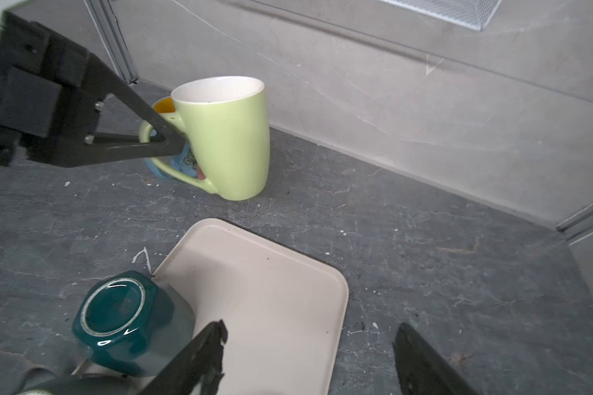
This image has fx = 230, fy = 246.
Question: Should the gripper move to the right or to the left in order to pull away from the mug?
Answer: Right

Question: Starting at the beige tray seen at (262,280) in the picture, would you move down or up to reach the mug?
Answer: Up

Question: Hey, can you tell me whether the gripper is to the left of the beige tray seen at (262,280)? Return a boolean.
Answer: False

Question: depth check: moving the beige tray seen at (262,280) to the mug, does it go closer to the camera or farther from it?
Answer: Closer

